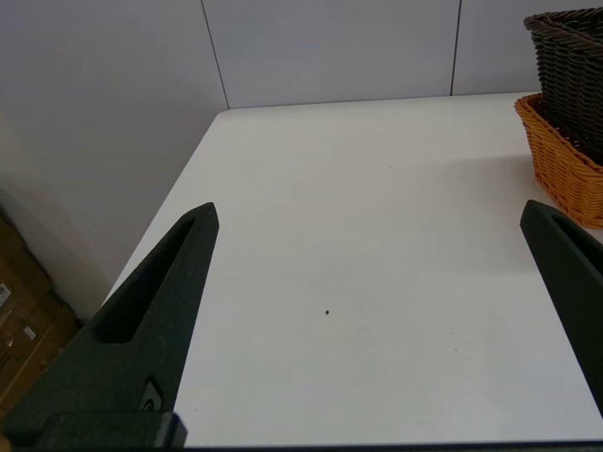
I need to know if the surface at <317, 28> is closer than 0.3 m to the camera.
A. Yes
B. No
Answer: B.
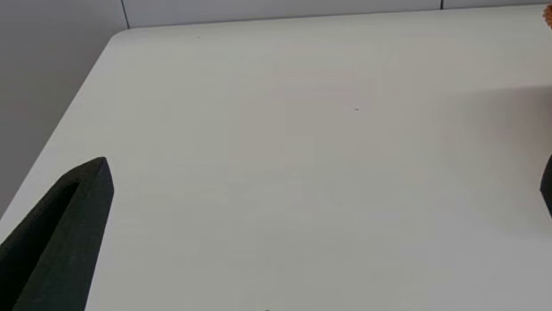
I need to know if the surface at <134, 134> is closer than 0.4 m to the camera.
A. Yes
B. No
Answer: B.
